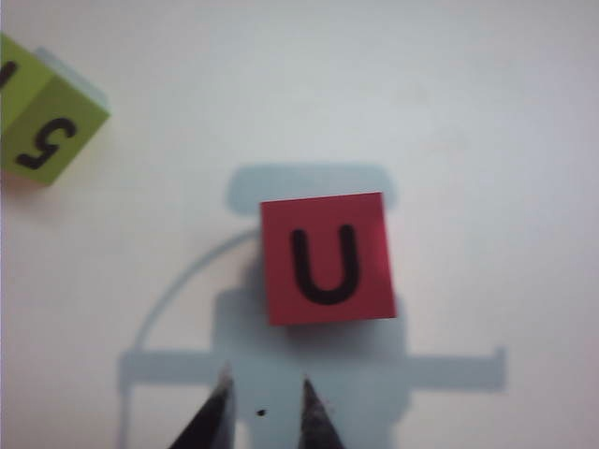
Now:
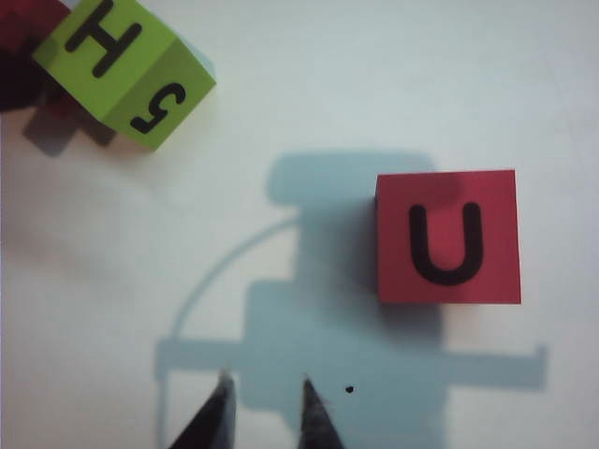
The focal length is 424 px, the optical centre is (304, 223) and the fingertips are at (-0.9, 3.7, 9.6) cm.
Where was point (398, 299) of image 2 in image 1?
[286, 322]
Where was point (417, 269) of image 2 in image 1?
[303, 291]
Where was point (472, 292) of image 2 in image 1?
[351, 309]
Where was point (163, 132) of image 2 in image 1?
[56, 166]
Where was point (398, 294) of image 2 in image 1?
[285, 316]
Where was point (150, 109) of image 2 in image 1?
[36, 146]
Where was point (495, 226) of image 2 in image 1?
[368, 246]
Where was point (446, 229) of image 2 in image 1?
[325, 251]
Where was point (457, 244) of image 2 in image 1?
[336, 265]
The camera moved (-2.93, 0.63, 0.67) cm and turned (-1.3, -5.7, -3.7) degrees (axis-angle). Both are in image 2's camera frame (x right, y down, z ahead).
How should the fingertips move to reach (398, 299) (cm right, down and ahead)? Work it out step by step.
Match in image 1: (286, 322)
Lens distortion: small
With the camera's turn undone = (286, 322) rotated by (1.3, 5.7, 3.7) degrees = (322, 312)
Parallax in x = 322 - 398 = -76 px
Pixels from centre = 322 - 304 = 18 px
Depth = (focal length · move right - pixels from centre · move ahead) / parallax = (424 · (-2.93) - 18 · 0.67) / (-76) = (-1242.32 - 12.06) / (-76) = -1254.38 / (-76) = 16.5 cm
Right of the camera = (x - centre x) · depth / focal length = (398 - 304) · 16.5 / 424 = 3.7 cm
Down from the camera = (y - centre y) · depth / focal length = (299 - 223) · 16.5 / 424 = 3.0 cm
Offset = (right, down, depth) - fingertips = (3.7, 3.0, 16.5) - (-0.9, 3.7, 9.6) = (4.6, -0.7, 6.9) cm
If I closed now, would that point be between the fingertips? no
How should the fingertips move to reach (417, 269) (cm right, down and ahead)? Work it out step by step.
Match in image 1: (303, 291)
Lens distortion: small
With the camera's turn undone = (303, 291) rotated by (1.3, 5.7, 3.7) degrees = (341, 283)
Parallax in x = 341 - 417 = -76 px
Pixels from centre = 341 - 304 = 37 px
Depth = (focal length · move right - pixels from centre · move ahead) / parallax = (424 · (-2.93) - 37 · 0.67) / (-76) = (-1242.32 - 24.79) / (-76) = -1267.11 / (-76) = 16.7 cm
Right of the camera = (x - centre x) · depth / focal length = (417 - 304) · 16.7 / 424 = 4.5 cm
Down from the camera = (y - centre y) · depth / focal length = (269 - 223) · 16.7 / 424 = 1.8 cm
Offset = (right, down, depth) - fingertips = (4.5, 1.8, 16.7) - (-0.9, 3.7, 9.6) = (5.4, -1.9, 7.1) cm
If I closed now, would that point be between the fingertips? no
